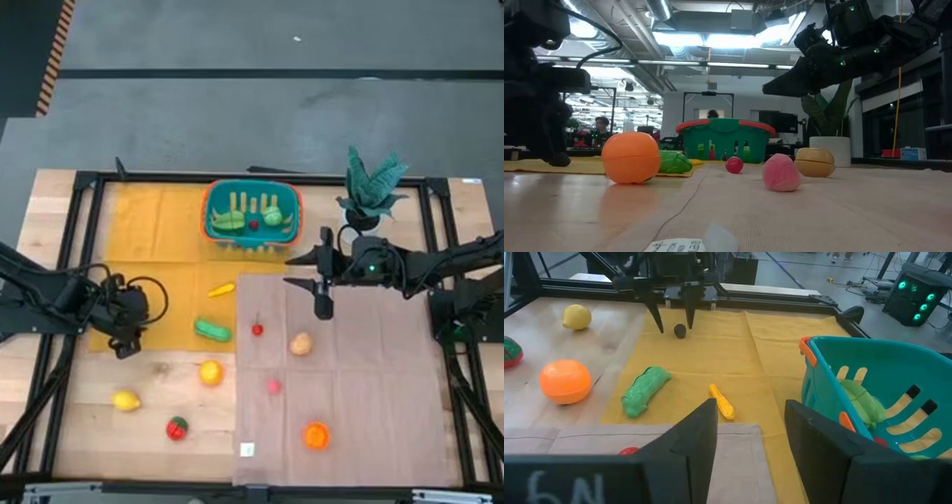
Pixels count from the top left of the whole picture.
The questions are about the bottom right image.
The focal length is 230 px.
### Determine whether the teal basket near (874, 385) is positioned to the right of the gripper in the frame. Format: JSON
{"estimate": true}

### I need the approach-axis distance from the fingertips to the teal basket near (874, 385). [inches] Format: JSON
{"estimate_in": 7.9}

